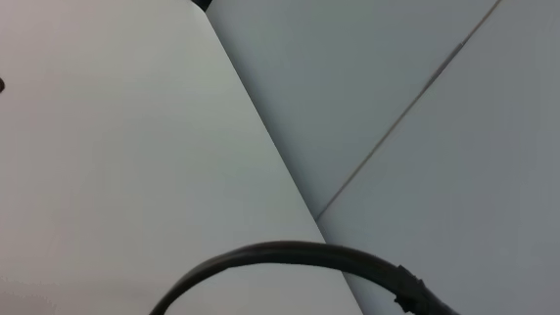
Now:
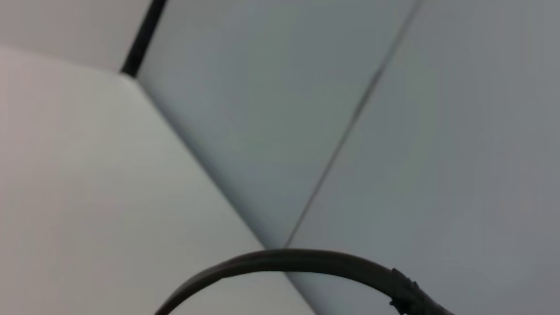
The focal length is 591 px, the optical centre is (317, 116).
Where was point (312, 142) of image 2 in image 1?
[373, 108]
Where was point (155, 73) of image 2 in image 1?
[225, 10]
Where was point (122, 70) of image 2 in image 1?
[194, 0]
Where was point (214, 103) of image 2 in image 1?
[280, 50]
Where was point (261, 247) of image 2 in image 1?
[301, 203]
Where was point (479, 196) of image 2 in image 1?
[544, 199]
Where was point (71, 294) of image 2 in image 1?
[111, 212]
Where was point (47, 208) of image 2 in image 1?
[101, 123]
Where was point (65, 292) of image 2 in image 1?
[104, 208]
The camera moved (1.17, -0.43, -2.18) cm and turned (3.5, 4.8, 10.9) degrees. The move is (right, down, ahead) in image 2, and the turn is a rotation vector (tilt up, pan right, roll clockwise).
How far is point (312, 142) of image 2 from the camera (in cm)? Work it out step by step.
Same point in image 1: (373, 108)
Lens distortion: small
With the camera's turn undone = (373, 108) rotated by (-3.5, -4.8, -10.9) degrees = (325, 138)
Parallax in x = 325 − 312 = 13 px
Pixels from centre = 325 − 317 = 8 px
Depth = (focal length × move right − pixels from centre × move ahead) / parallax = (591 × 1.17 − 8 × (-2.18)) / 13 = (691.47 − (-17.44)) / 13 = 708.91 / 13 = 54.5 cm
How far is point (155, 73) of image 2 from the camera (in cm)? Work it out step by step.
Same point in image 1: (225, 10)
Lens distortion: small
With the camera's turn undone = (225, 10) rotated by (-3.5, -4.8, -10.9) degrees = (159, 69)
Parallax in x = 159 − 155 = 4 px, too small to triangulate
Depth ≈ 78.5 cm
